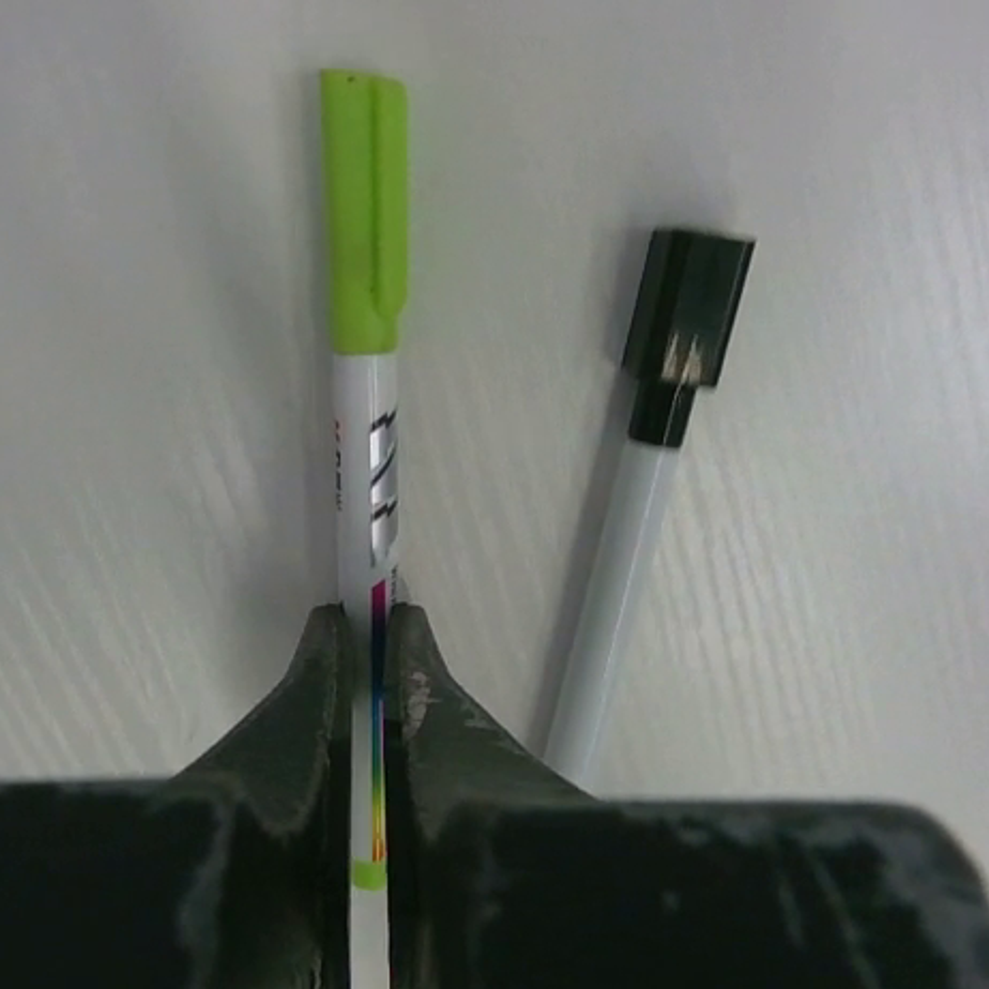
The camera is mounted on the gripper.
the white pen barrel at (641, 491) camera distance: 13.5 centimeters
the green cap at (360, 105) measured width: 1.2 centimeters
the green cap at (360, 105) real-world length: 3.9 centimeters
